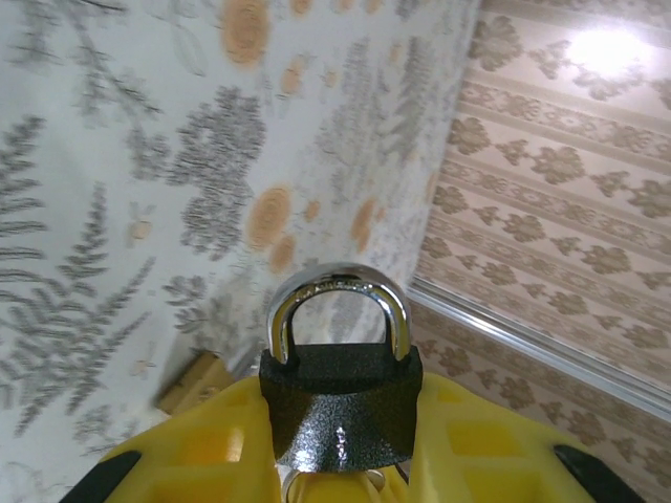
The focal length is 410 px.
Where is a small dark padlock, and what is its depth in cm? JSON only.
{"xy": [341, 400], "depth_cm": 8.1}
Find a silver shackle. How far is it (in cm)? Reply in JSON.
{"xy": [339, 277], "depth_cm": 8.0}
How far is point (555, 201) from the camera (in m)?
0.628
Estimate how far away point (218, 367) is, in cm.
23.2
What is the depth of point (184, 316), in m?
0.207
